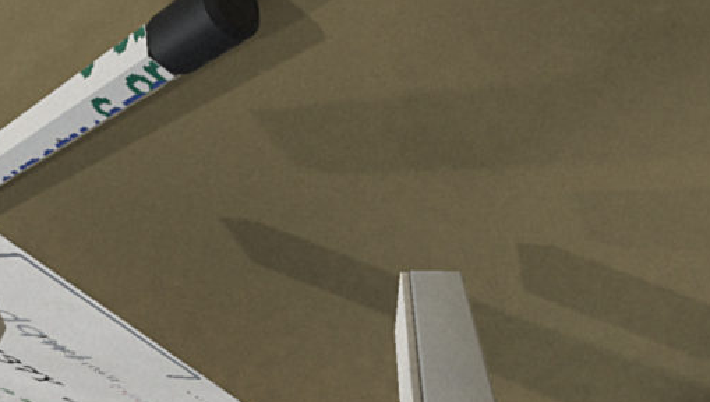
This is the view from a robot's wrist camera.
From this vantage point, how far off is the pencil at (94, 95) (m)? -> 0.100 m
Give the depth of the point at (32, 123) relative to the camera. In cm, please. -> 11.3 cm
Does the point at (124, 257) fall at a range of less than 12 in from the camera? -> Yes
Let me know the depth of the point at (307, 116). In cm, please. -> 10.8 cm
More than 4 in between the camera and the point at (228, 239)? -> Yes
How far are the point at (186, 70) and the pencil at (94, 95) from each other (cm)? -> 1.8 cm
